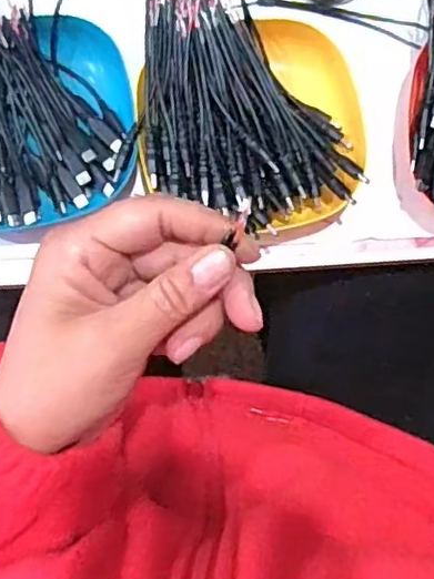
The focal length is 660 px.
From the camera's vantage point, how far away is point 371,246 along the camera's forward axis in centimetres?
42.3

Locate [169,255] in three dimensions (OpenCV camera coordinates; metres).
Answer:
(-0.020, -0.015, 0.276)

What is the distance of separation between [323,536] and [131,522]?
0.085 metres

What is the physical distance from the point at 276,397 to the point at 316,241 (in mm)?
126

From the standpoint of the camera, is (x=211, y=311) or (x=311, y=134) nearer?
(x=211, y=311)

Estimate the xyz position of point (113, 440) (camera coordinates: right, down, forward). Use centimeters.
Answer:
(-4.6, 6.6, 30.0)

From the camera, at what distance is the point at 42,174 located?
41.8cm

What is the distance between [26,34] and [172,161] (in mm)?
134

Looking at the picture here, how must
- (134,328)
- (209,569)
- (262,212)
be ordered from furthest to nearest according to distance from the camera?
(262,212), (209,569), (134,328)

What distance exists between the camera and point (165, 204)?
260mm

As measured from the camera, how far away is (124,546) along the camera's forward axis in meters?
0.289

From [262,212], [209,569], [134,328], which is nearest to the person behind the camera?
[134,328]

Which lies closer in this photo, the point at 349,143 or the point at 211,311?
the point at 211,311

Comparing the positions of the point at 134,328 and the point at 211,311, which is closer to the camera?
the point at 134,328

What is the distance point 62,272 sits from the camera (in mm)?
254

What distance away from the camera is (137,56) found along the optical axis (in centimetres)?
40.4

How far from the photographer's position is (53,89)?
1.397 ft

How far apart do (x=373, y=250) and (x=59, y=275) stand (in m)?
0.235

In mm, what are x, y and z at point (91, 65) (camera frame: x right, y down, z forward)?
(-83, -149, 425)

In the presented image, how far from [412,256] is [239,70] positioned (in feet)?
0.534

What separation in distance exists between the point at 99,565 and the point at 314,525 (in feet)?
0.328

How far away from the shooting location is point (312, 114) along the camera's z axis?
1.369 ft

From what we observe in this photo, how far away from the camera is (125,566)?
277 mm
